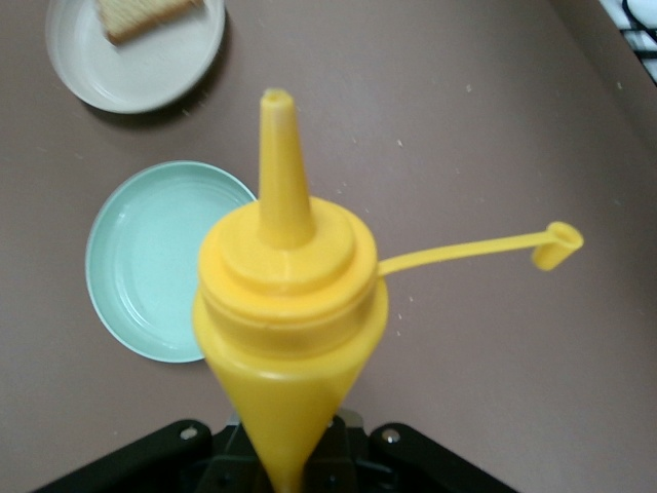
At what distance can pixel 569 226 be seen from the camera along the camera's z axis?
367 mm

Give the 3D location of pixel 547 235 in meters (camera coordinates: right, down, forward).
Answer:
(0.187, -0.011, 0.341)

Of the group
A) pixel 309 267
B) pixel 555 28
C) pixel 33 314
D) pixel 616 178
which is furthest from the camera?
pixel 33 314

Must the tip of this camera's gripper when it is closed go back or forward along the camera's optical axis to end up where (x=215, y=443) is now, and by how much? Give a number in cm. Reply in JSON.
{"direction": "back", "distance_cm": 5.0}

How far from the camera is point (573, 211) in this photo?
37.2 centimetres

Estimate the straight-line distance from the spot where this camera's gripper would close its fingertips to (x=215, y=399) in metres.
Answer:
0.273

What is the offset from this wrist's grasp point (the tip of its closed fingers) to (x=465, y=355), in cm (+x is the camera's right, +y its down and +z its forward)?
(13.7, 4.1, 20.6)

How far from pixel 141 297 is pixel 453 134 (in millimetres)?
362

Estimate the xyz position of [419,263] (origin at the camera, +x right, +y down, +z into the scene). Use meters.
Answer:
(0.085, 0.015, 0.384)

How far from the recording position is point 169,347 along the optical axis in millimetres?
394

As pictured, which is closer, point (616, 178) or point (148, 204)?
point (616, 178)

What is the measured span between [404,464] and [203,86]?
0.442 meters

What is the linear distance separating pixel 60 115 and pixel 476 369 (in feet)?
1.748

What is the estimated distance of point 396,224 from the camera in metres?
0.393

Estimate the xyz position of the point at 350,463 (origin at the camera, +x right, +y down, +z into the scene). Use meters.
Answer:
(0.005, 0.051, 0.093)

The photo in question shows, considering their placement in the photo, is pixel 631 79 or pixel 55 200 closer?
pixel 631 79

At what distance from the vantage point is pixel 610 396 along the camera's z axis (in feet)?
1.147

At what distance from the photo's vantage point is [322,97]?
41.8 cm

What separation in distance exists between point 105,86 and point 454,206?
0.409 m

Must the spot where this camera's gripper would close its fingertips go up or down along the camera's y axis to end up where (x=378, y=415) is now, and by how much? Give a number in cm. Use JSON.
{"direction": "down", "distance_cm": 9.9}

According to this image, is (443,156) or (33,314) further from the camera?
(33,314)

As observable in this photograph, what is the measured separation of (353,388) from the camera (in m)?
0.380

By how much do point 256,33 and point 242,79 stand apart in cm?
5.5

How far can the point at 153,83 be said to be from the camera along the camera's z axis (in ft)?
1.451

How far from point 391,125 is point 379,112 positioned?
0.019m

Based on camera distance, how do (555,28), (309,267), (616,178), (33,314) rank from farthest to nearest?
(33,314)
(555,28)
(616,178)
(309,267)

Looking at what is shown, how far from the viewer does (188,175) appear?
1.348ft
